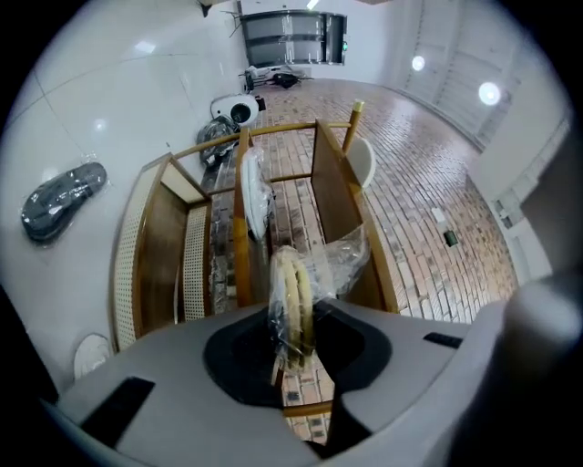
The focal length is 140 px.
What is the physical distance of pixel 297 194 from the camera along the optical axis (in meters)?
0.69

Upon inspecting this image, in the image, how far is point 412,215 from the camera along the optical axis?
59.8 cm

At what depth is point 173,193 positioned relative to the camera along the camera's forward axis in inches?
18.54

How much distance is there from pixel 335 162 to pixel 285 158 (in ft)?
2.19

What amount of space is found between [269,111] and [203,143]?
1521 millimetres

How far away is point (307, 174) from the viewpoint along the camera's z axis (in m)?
0.56

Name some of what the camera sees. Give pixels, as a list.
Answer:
- bagged slipper [292,295]

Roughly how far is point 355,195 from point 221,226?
60.5 cm

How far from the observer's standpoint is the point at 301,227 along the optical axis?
607mm

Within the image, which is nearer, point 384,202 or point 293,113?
point 384,202

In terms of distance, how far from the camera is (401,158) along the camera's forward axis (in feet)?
2.71

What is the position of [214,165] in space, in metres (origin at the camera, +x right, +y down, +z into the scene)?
(-0.534, -0.447, 0.819)

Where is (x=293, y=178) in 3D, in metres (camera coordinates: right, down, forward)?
(0.005, -0.222, 0.561)

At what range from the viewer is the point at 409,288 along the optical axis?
44.6 centimetres

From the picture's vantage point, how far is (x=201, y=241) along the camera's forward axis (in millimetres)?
498

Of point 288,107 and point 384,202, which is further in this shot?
point 288,107

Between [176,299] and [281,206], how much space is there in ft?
2.00

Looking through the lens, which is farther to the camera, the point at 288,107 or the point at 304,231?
the point at 288,107
